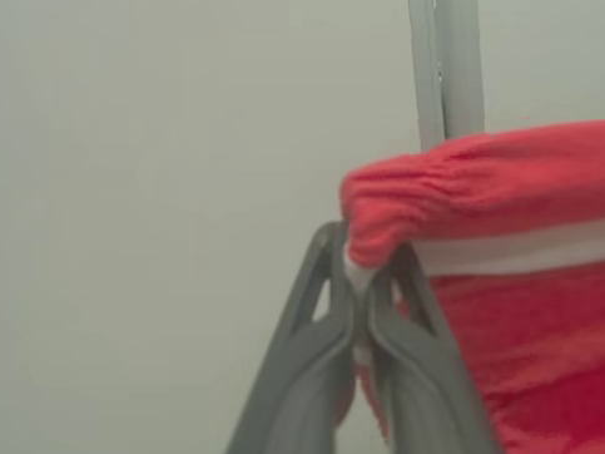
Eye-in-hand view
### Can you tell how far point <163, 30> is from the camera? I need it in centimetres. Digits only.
46.7

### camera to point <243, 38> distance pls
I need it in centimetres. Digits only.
48.9

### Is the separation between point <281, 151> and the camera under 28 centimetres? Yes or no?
No.

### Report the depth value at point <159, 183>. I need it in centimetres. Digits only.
48.7

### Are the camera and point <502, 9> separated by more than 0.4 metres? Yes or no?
Yes.

